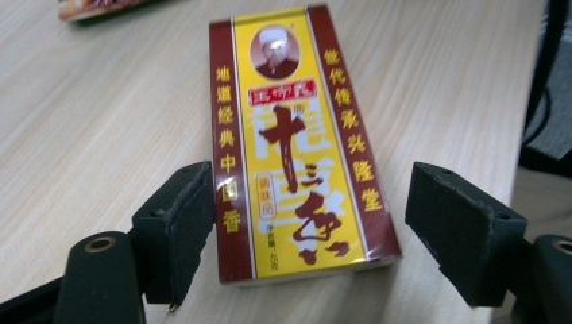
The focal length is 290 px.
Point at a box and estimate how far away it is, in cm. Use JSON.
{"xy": [304, 226], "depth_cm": 9.6}
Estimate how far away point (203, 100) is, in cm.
15.1
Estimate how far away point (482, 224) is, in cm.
6.7
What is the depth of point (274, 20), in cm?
13.8
